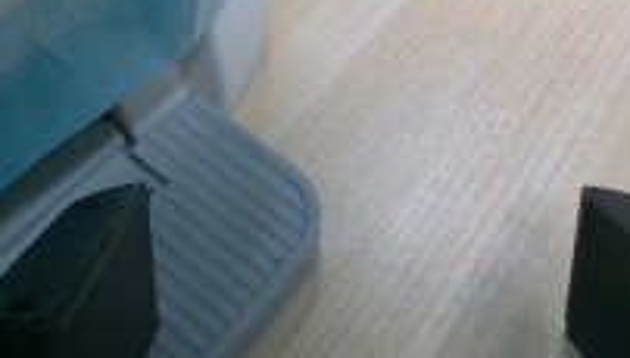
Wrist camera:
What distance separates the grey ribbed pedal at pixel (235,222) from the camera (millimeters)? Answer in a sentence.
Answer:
The grey ribbed pedal at pixel (235,222) lies at roughly 108 mm from the camera.
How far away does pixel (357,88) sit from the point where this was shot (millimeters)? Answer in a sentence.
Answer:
From the viewpoint of this photo, pixel (357,88) is 149 mm away.
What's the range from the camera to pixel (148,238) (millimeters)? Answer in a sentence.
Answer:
The z-distance from the camera to pixel (148,238) is 91 mm.
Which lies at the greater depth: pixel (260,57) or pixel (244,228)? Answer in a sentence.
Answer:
Between pixel (244,228) and pixel (260,57), the one that lies farther from the camera is pixel (260,57).
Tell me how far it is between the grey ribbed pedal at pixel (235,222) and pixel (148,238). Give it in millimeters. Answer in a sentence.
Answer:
The distance separating the grey ribbed pedal at pixel (235,222) and pixel (148,238) is roughly 19 mm.
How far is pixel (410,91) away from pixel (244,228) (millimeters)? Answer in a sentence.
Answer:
distance from pixel (410,91) to pixel (244,228) is roughly 56 mm
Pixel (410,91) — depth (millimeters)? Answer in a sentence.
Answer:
Along the camera's viewing axis, pixel (410,91) is 147 mm out.
